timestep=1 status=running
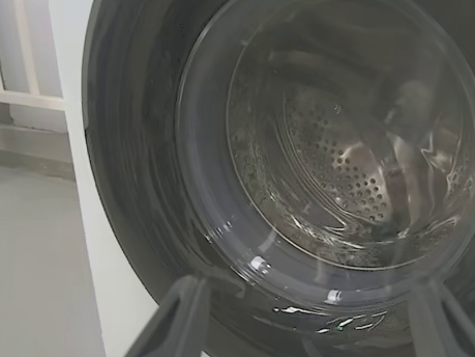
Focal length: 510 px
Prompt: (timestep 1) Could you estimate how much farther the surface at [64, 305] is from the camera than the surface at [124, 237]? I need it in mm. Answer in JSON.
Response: {"result_mm": 534}

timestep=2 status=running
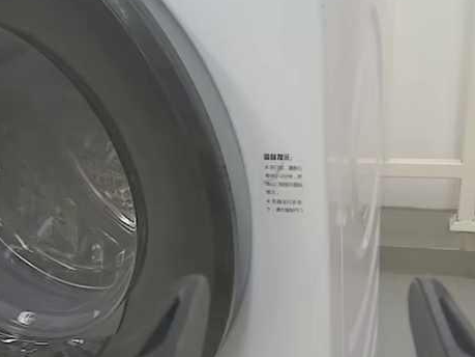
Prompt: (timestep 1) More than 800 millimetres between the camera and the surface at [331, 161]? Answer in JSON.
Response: {"result": false}

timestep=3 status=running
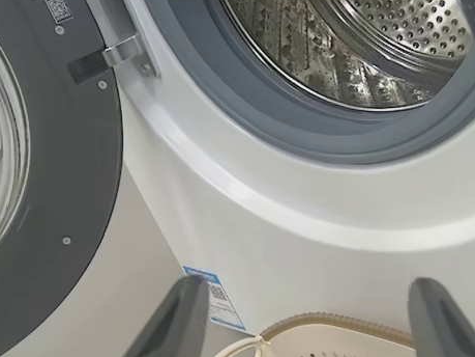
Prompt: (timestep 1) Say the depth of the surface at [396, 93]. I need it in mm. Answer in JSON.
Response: {"result_mm": 421}

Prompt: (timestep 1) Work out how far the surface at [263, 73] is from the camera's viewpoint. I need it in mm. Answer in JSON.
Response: {"result_mm": 478}

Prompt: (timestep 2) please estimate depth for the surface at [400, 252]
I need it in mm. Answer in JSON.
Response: {"result_mm": 1180}

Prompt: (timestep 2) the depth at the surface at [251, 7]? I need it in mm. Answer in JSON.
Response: {"result_mm": 353}

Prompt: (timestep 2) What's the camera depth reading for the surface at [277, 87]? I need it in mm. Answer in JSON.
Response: {"result_mm": 362}

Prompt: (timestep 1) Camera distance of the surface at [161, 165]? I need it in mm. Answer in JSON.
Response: {"result_mm": 529}

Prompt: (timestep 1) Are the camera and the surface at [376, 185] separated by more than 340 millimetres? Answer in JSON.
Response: {"result": true}

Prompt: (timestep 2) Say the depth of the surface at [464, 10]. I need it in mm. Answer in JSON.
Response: {"result_mm": 1157}

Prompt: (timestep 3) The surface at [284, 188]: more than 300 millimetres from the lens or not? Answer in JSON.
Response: {"result": true}

